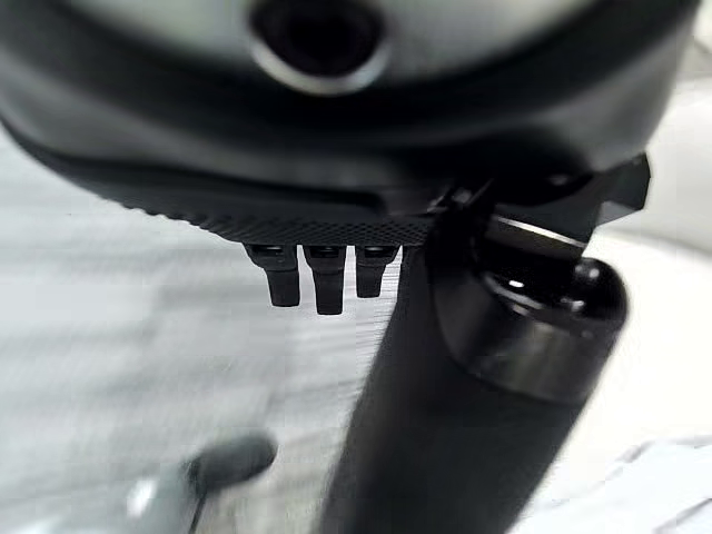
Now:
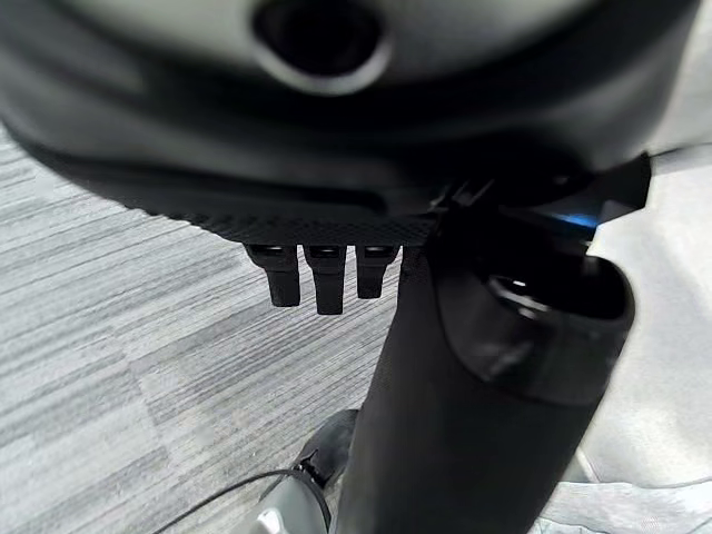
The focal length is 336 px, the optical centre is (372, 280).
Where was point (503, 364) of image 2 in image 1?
on the gripper
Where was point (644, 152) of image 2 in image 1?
on the gripper
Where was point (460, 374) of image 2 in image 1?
on the gripper
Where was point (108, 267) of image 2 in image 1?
hidden
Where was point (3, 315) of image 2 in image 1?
out of view
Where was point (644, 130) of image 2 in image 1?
on the gripper
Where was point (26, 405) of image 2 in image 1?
out of view
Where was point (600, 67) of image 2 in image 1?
on the gripper
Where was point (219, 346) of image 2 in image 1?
[182, 265]
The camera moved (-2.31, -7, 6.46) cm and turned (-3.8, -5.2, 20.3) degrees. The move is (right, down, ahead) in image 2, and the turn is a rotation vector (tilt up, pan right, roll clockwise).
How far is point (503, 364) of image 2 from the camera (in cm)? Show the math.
In image 1: it moves with the camera, so can't triangulate
Depth by eye ≈ 6.4 cm
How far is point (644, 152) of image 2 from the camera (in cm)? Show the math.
In image 1: it moves with the camera, so can't triangulate
Depth by eye ≈ 6.2 cm
